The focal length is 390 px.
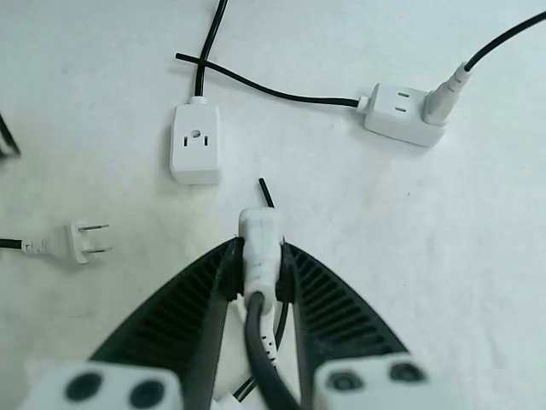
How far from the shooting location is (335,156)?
9.83 inches

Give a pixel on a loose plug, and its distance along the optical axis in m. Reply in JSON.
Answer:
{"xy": [77, 240], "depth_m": 0.222}

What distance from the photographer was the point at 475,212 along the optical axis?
23.6cm

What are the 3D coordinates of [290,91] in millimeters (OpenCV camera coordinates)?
(15, -75, 269)

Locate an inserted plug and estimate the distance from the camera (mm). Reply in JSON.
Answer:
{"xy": [444, 96], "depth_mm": 223}

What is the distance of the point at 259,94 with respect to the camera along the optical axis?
26.8 centimetres

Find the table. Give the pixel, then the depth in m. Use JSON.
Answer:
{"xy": [401, 256], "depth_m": 0.224}

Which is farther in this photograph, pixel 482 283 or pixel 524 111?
pixel 524 111

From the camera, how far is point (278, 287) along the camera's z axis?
0.125 metres

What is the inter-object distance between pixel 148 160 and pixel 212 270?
0.487 feet

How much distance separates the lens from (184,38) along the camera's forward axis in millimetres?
287

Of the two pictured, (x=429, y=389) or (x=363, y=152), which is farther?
(x=363, y=152)

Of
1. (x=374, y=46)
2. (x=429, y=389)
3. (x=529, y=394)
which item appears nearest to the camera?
(x=429, y=389)

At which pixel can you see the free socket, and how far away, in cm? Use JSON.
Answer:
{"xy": [194, 141], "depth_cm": 23.0}

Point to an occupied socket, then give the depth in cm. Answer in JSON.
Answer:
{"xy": [392, 110], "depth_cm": 24.2}

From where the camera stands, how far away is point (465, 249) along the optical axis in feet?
0.742

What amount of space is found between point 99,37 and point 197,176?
14.5 cm

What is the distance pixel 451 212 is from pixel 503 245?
3.4 cm

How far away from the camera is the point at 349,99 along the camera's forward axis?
0.258m

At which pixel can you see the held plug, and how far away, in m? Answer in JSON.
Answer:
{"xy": [260, 230], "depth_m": 0.135}

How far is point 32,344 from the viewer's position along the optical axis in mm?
202

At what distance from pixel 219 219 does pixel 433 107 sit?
14.4 cm

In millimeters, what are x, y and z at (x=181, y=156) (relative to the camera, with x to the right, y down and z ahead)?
(-51, -25, 226)
